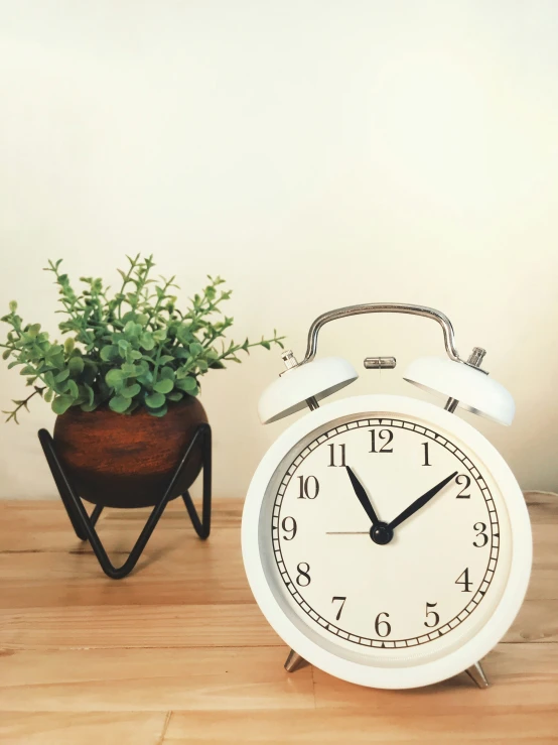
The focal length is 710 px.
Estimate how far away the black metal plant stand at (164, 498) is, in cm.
32.8
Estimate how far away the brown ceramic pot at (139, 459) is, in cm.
32.5
